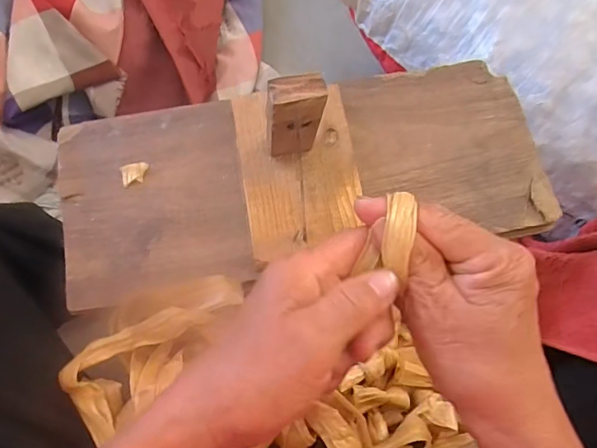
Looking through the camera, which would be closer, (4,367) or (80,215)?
(4,367)

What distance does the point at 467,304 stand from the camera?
9.06 inches

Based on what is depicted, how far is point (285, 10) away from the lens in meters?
0.808

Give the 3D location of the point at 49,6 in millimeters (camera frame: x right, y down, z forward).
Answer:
(-311, -272, 608)

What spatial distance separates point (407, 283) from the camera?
0.240 metres

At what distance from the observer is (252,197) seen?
0.372 meters

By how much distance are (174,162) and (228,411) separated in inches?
9.77

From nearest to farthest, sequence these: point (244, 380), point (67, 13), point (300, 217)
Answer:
point (244, 380), point (300, 217), point (67, 13)

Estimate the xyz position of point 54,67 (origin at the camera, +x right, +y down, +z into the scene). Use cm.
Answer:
(-30.3, -19.5, 60.4)

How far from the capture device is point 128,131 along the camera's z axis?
40.9 centimetres

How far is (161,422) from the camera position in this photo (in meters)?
0.207

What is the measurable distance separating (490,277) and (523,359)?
4.0 cm

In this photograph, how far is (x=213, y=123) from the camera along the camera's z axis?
0.409 m

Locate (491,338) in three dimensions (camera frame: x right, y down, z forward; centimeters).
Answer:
(8.7, 5.2, 22.6)

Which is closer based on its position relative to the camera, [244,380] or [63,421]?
[244,380]

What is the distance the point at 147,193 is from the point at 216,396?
23.0 centimetres

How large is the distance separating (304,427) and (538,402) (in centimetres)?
17.1

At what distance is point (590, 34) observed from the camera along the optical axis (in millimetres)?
528

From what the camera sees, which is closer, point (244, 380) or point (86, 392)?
point (244, 380)

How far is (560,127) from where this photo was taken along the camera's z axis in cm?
54.1

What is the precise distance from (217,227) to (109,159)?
0.348 feet

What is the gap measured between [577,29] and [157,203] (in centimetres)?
47.5

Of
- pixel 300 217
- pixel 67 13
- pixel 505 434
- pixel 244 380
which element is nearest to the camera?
pixel 244 380
